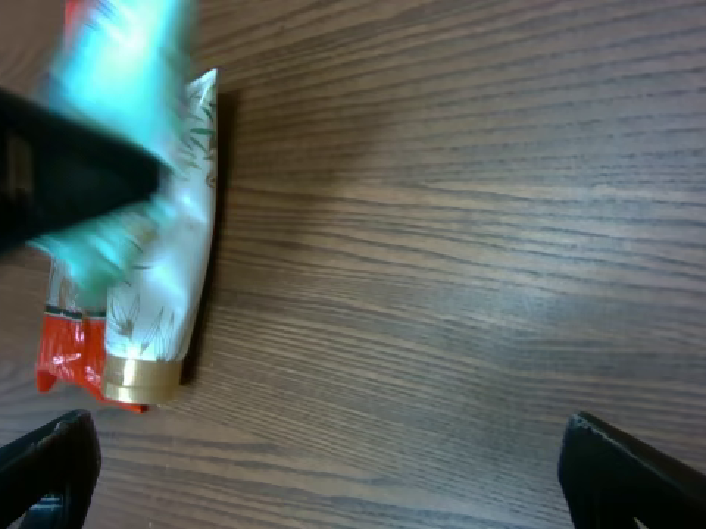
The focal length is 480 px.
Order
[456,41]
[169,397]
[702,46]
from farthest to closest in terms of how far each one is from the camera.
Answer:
[169,397] > [456,41] > [702,46]

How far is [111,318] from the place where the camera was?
0.947ft

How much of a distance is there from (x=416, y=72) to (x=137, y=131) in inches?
6.23

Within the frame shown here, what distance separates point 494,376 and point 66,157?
8.37 inches

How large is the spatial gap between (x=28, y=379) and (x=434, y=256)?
0.357 metres

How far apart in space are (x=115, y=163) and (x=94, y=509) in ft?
0.992

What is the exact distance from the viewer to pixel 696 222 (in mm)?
217

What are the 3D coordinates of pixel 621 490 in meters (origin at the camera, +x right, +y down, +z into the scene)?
(0.043, 0.036, 0.078)

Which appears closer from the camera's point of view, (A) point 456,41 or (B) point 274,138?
(A) point 456,41

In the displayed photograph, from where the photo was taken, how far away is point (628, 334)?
224 millimetres

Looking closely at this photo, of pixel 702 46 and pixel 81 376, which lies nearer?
pixel 702 46

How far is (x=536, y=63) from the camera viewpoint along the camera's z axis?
9.74 inches

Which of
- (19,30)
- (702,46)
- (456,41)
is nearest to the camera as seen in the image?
(702,46)

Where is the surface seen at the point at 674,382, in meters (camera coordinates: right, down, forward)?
(0.141, 0.052, 0.216)

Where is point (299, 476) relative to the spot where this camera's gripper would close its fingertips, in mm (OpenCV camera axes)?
(-27, 93, 188)

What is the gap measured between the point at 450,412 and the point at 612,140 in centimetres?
15.5

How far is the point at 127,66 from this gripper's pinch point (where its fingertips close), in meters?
0.167

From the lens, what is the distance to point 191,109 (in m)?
0.289

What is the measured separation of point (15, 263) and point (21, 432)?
0.146 metres

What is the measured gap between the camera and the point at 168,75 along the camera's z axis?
0.617 feet

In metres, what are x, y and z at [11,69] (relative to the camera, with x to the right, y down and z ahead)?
(-0.322, -0.184, 0.426)

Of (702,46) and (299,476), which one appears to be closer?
(702,46)

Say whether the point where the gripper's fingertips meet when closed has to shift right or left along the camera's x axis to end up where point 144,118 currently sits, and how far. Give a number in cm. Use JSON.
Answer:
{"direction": "left", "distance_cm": 8.0}

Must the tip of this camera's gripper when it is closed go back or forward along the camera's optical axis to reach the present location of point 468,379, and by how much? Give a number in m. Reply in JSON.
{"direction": "forward", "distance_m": 0.155}

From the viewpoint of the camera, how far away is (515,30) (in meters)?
0.252

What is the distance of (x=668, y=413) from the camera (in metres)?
0.216

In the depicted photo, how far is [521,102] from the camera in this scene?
0.249m
